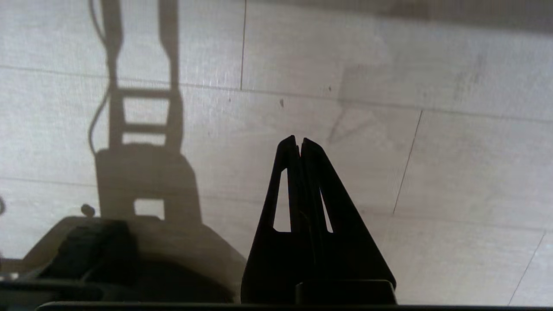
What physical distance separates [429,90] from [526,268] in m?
0.439

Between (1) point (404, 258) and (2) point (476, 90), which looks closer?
(2) point (476, 90)

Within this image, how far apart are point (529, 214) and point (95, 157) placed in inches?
31.50

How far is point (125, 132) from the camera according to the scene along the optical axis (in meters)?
0.472

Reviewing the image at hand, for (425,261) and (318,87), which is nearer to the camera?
(318,87)

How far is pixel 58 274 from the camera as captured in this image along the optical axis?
40.5 centimetres

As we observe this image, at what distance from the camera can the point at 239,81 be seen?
1.440 feet

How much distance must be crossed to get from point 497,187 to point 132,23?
0.666 meters

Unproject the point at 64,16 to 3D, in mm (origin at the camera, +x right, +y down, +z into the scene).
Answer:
(-317, -206, 410)

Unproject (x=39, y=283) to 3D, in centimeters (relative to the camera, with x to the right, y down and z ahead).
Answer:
(-31.7, 17.2, 36.7)

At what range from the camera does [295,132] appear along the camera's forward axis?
466 millimetres

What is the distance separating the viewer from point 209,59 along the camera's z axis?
1.405 ft

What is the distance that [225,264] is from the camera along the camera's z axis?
56.6cm

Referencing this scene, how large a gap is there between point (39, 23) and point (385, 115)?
1.804 ft

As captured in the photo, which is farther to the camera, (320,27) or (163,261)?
(163,261)

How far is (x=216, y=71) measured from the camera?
434 mm

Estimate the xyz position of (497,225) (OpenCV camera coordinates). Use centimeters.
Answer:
(41.8, 13.4, 52.1)

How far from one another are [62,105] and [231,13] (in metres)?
0.320

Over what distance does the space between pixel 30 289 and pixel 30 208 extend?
24.1 centimetres

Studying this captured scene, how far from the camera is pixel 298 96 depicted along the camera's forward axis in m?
0.445

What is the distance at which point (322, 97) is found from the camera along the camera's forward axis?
0.444m
